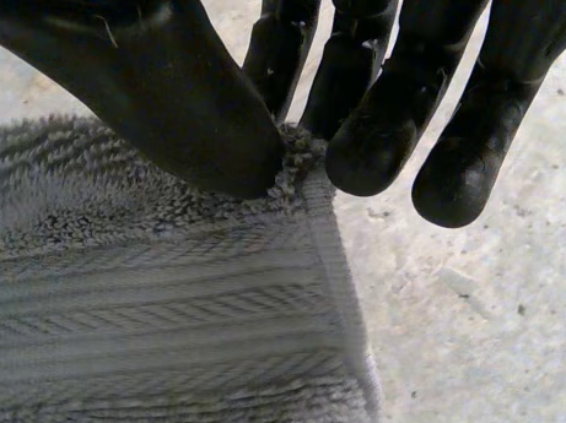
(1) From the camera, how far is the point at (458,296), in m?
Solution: about 0.526 m
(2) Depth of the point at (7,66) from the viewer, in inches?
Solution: about 25.3 in
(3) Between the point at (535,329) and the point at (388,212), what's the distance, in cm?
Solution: about 20.3 cm
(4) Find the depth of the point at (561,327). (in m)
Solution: about 0.504 m
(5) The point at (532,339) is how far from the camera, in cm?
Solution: about 50.5 cm
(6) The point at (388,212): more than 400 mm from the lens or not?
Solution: yes
